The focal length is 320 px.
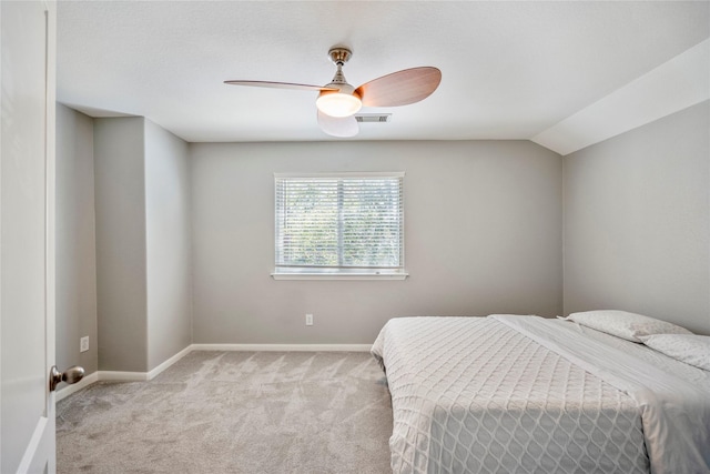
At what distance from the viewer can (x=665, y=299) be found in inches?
97.2

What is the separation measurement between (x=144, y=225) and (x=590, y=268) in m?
4.35

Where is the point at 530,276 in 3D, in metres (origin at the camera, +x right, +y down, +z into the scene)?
(1.99, 0.45, 3.67)

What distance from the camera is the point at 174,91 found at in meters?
2.45

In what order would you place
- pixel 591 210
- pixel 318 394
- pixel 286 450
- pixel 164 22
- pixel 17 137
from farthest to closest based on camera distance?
1. pixel 591 210
2. pixel 318 394
3. pixel 286 450
4. pixel 164 22
5. pixel 17 137

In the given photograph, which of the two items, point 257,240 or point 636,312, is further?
point 257,240

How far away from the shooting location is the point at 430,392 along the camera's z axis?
1.52 meters

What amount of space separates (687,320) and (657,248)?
0.56 m

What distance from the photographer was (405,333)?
8.01 ft

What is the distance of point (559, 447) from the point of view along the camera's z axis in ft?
4.43

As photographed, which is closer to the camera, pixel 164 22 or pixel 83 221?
pixel 164 22

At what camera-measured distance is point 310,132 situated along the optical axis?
342 centimetres

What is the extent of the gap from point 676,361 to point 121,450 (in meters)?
3.36

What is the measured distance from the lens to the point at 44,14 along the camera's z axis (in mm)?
801

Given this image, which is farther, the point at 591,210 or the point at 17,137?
the point at 591,210

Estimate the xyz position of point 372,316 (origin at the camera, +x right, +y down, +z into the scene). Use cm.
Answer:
(20, 92, 372)

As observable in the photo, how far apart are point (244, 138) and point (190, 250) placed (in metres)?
1.43

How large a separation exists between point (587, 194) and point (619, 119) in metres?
0.82

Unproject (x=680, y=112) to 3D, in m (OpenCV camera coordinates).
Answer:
(2.36, -0.90, 2.35)

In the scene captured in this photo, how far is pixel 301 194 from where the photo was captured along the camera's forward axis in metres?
3.75

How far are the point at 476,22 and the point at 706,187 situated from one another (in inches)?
78.0

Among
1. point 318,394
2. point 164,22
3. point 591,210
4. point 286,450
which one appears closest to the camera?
point 164,22

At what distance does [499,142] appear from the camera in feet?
12.1
